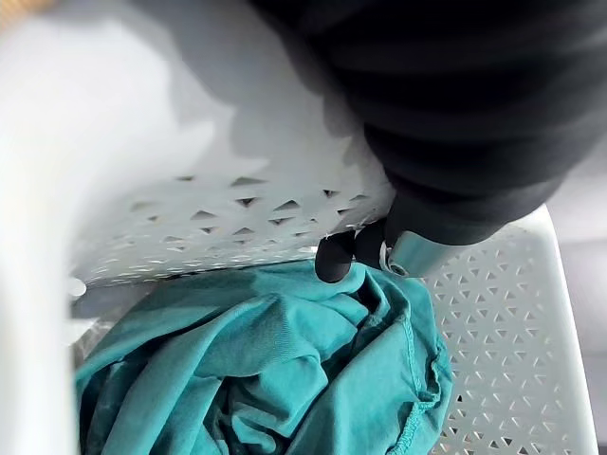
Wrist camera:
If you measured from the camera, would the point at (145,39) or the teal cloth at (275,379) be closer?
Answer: the point at (145,39)
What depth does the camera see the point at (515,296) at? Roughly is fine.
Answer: 20 centimeters
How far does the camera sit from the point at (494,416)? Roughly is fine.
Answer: 20 centimeters
